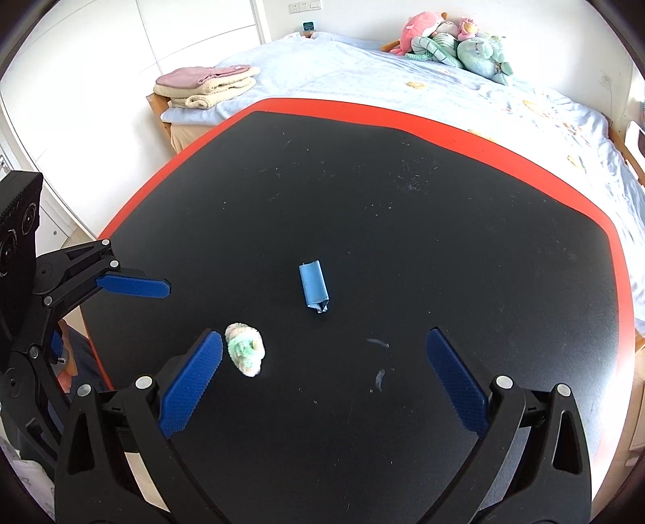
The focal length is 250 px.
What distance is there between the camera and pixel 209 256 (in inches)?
8.53

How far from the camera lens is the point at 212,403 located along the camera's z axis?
0.473ft

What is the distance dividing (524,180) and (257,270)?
33.1 centimetres

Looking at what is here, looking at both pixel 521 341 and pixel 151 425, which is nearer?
pixel 151 425

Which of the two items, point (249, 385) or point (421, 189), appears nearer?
point (249, 385)

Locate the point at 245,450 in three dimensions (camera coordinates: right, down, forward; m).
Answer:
(-0.051, 0.126, 0.124)

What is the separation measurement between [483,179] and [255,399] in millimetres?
309

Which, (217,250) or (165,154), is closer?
(217,250)

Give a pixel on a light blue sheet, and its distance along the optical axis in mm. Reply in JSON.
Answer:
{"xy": [403, 73], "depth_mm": 665}

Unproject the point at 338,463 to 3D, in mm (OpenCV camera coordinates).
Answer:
(10, 125, 116)

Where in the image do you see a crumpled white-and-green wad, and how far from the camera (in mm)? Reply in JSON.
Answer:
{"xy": [244, 349], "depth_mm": 149}

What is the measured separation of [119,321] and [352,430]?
9.51 inches

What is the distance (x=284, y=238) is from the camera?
21.7 centimetres

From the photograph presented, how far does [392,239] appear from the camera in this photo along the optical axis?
202 mm

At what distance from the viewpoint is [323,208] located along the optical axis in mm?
230

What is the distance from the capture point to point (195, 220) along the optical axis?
0.813 feet

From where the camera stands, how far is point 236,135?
0.350 m

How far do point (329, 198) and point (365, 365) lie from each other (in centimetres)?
15.8

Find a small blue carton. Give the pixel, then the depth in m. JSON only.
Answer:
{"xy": [313, 287], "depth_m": 0.165}

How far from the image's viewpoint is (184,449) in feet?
0.402
